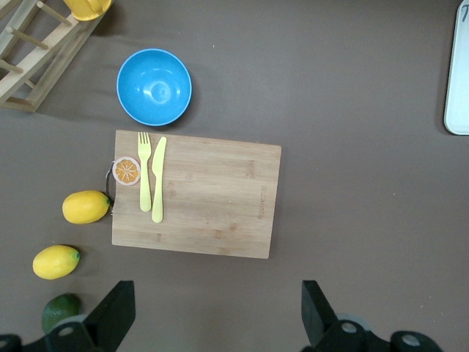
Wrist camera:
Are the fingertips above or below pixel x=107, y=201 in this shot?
Below.
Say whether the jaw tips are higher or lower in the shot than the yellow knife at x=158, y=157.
Lower.
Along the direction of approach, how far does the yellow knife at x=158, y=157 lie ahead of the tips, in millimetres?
Approx. 405 millimetres.
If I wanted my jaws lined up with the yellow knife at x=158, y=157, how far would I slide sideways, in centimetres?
Left 14.5 centimetres.
